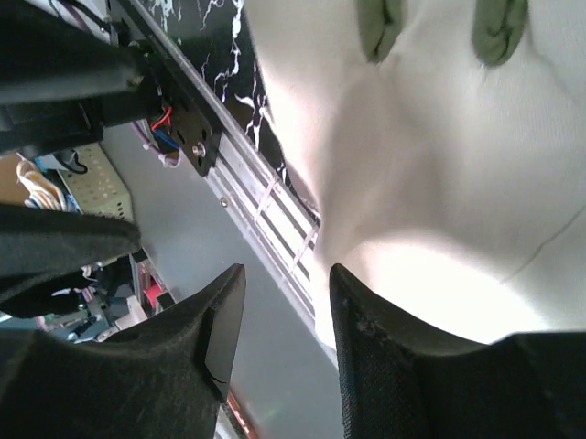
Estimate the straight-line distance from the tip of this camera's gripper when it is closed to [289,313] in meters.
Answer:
0.184

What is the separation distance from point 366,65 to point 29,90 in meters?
0.105

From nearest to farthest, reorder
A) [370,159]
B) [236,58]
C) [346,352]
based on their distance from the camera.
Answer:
[346,352] < [370,159] < [236,58]

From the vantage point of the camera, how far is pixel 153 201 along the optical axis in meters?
0.535

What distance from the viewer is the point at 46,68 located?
0.348ft

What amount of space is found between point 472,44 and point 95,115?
291mm

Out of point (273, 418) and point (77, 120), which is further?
point (273, 418)

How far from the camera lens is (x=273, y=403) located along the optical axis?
0.462 metres

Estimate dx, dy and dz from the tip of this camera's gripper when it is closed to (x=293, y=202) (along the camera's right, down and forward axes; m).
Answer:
(0.002, -0.034, 0.106)

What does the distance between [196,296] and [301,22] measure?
8.2cm

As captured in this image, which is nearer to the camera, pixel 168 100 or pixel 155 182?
pixel 168 100

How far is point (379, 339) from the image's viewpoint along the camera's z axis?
0.072m

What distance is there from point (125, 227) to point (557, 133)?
12.1cm

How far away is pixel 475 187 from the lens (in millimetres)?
126

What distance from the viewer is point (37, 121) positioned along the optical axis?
252mm

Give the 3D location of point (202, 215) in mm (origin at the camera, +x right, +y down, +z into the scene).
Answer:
(-100, -9, 397)

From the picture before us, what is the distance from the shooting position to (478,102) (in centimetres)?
11.1

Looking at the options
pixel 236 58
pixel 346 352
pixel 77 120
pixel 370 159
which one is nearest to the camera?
pixel 346 352

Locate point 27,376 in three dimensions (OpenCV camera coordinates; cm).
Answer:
(-2.4, 1.4, 3.2)

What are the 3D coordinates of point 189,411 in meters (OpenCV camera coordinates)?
(-0.021, 0.037, 0.071)

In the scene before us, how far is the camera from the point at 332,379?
307 millimetres

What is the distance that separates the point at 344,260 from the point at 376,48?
0.091 metres

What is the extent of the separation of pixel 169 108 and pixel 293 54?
0.839 ft

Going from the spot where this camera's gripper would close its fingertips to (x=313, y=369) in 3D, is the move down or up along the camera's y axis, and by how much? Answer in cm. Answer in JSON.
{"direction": "down", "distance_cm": 11.5}

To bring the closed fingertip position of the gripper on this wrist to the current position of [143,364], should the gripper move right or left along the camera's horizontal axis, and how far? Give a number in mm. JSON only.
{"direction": "left", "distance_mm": 18}

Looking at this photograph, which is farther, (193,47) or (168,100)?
(168,100)

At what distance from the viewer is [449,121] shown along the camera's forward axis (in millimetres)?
118
